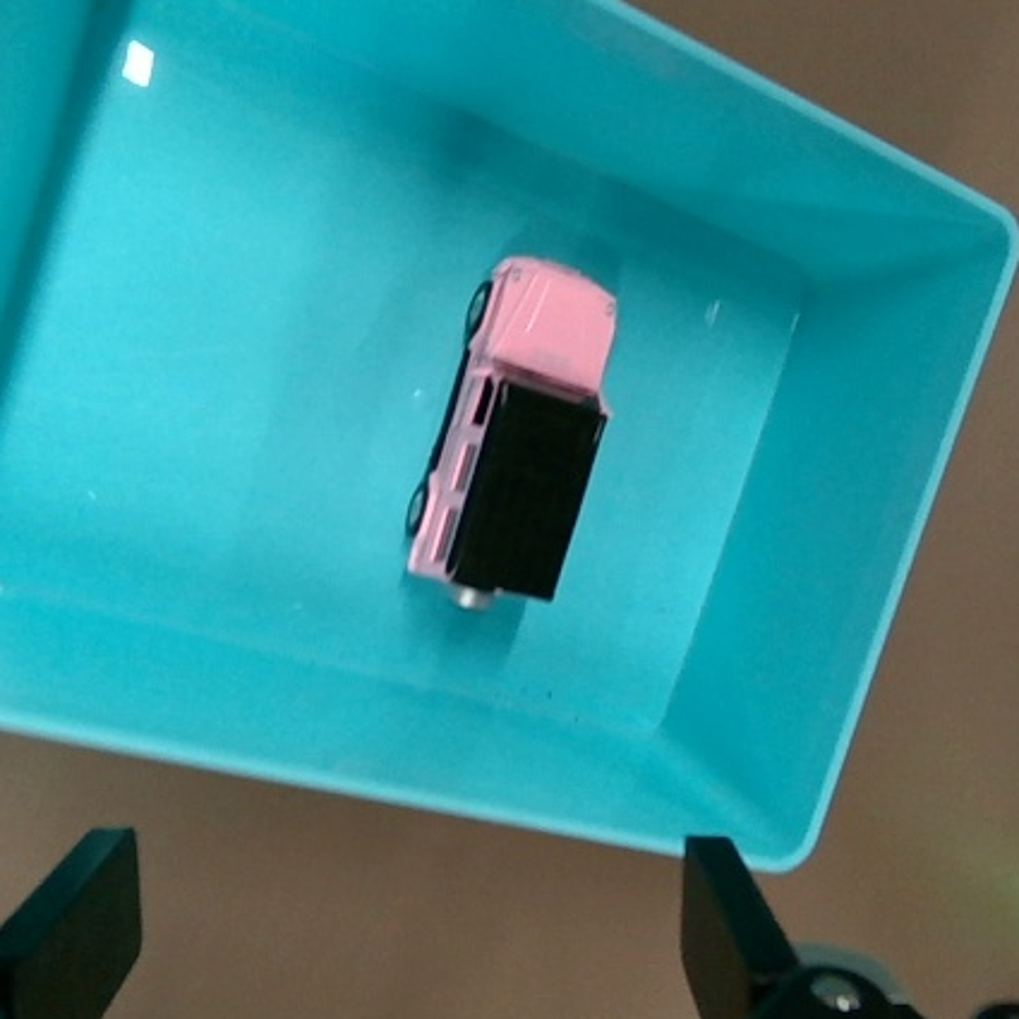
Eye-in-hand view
If the turquoise bin at (216, 181) must leave the photo by the nearest side, which way does it travel, right or left? -> left
Would the part of the turquoise bin at (216, 181) survive a crop that discards the left half of the image? -> no
